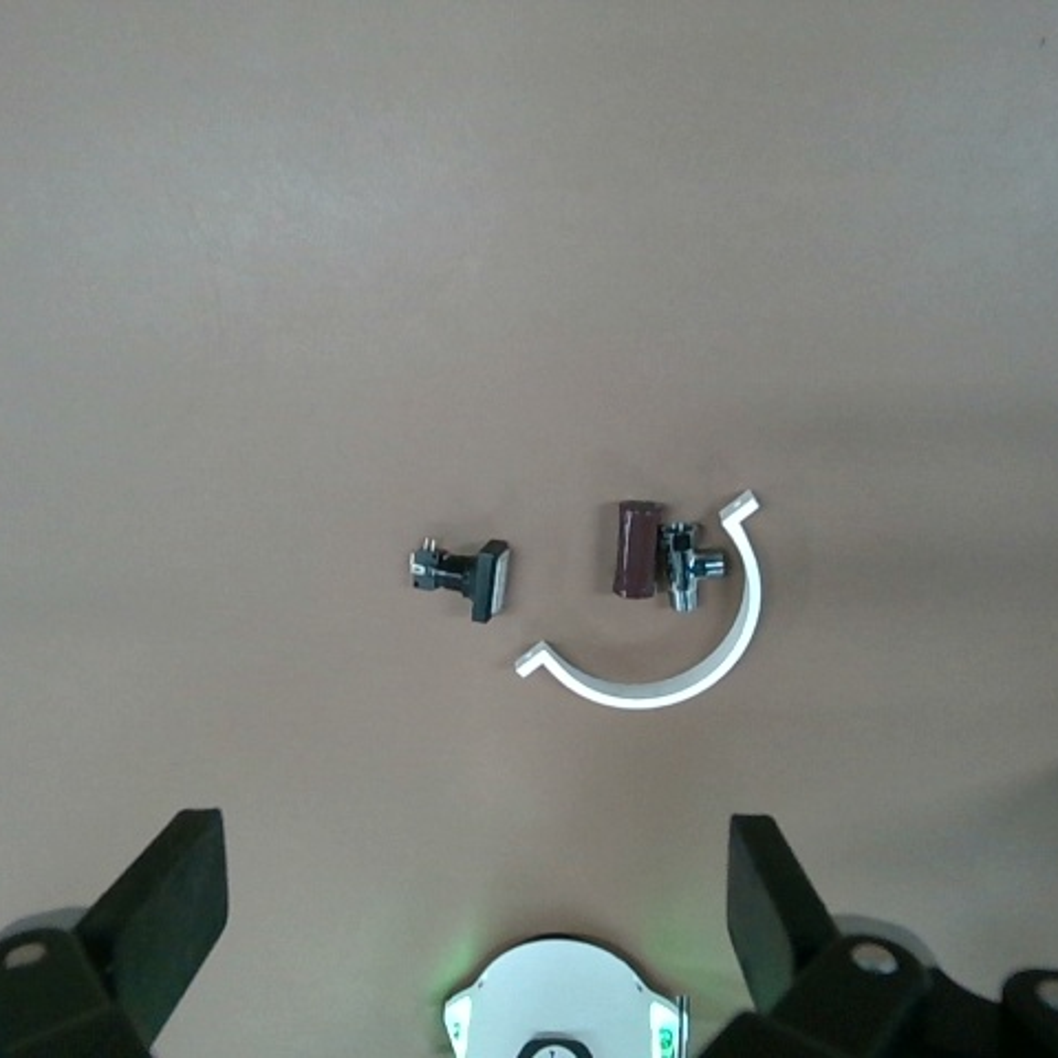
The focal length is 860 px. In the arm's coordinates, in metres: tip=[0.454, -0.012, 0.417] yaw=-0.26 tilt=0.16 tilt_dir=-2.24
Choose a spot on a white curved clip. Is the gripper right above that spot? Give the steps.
White curved clip: at (666, 693)
Going straight down, the gripper lands at: (554, 481)
Gap right in the image ≈ 0.075 m
Gap up in the image ≈ -0.148 m
Image right, in the arm's axes = (cos(yaw), sin(yaw)) = (cos(-0.26), sin(-0.26)) = (0.966, -0.257)
Image up, in the arm's axes = (-sin(yaw), cos(yaw)) = (0.257, 0.966)
Move = gap right * image right + gap up * image up = 0.075 * (0.966, -0.257) + (-0.148) * (0.257, 0.966) = (0.034, -0.162) m
New position = tip + move = (0.454, -0.012) + (0.034, -0.162) = (0.488, -0.174) m
Length of the move = sqrt(0.034^2 + (-0.162)^2) = 0.166 m
Lined up (within 0.02 m)? 0.166 >= 0.02, so no
